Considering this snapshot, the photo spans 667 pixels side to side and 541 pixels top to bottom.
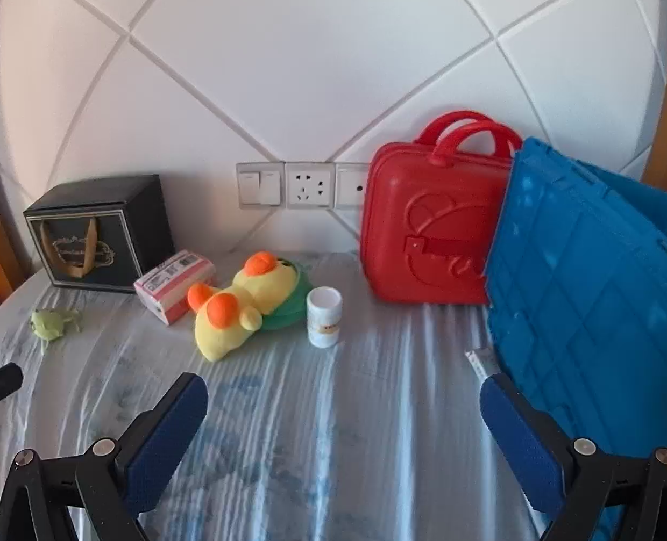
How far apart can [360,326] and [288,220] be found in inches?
9.05

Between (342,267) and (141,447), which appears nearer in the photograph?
(141,447)

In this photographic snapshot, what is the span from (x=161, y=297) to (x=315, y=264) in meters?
0.271

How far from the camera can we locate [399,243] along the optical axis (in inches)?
17.04

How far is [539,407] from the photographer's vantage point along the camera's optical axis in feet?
0.814

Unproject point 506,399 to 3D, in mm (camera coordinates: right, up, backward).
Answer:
(54, -40, -88)

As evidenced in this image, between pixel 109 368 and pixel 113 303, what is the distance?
0.146 m

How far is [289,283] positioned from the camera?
1.396ft

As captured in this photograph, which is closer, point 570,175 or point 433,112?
point 570,175

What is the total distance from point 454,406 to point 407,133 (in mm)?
411

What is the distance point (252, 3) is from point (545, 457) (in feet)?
1.813

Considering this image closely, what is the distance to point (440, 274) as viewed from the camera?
459mm

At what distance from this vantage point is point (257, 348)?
1.438 feet

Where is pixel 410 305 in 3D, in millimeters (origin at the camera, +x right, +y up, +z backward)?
(121, -55, -513)

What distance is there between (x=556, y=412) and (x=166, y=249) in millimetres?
611

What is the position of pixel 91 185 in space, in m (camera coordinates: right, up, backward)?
(-0.429, 0.153, -0.460)

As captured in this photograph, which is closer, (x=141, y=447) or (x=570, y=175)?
(x=141, y=447)

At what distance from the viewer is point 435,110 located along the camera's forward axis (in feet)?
1.547

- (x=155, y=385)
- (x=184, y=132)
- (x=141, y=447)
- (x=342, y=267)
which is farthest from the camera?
(x=342, y=267)

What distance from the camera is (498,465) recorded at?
29.8 centimetres

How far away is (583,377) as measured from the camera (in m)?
0.193

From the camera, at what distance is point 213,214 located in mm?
561

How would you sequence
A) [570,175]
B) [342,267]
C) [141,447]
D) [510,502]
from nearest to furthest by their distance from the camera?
[141,447], [570,175], [510,502], [342,267]
